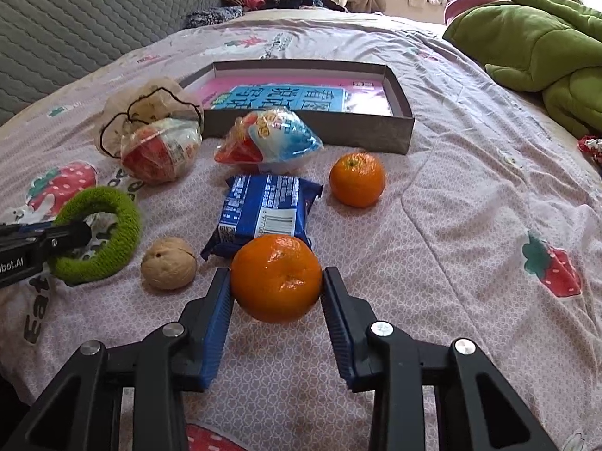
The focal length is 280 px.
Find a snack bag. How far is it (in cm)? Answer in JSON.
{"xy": [272, 140], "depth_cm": 19.6}
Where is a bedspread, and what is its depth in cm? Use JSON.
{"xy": [483, 192], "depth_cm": 19.8}
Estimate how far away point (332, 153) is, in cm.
25.7
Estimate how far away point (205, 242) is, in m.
0.185
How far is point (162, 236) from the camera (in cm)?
18.8
